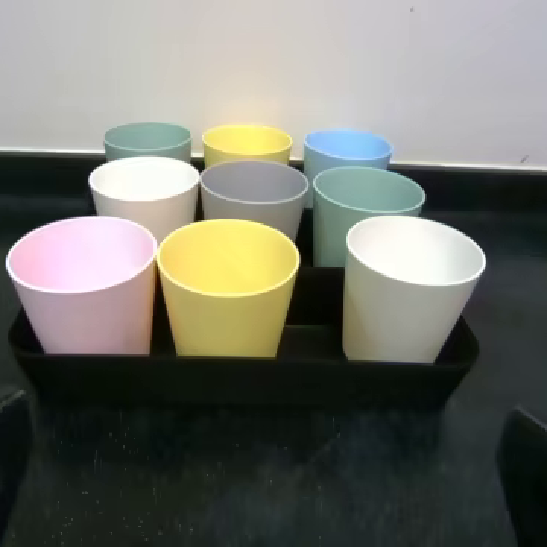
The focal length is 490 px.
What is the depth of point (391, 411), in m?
0.278
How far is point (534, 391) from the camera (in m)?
0.299
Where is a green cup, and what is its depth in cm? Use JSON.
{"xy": [360, 192], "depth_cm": 36.5}
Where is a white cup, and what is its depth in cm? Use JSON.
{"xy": [414, 263], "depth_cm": 29.6}
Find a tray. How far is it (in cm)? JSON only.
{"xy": [306, 379], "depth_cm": 26.4}
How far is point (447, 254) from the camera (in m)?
0.280
